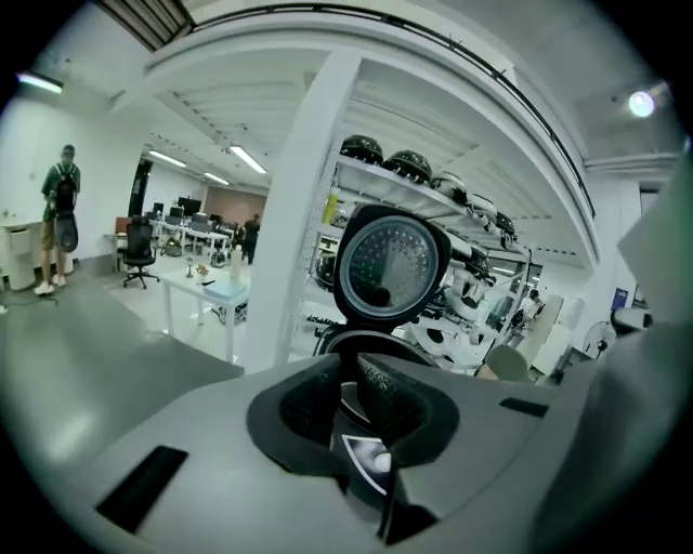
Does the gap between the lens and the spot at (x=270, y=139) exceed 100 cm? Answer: yes
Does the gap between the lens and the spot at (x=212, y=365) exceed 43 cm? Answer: yes
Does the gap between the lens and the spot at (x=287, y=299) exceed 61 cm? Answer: yes
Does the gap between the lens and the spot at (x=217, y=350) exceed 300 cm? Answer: no
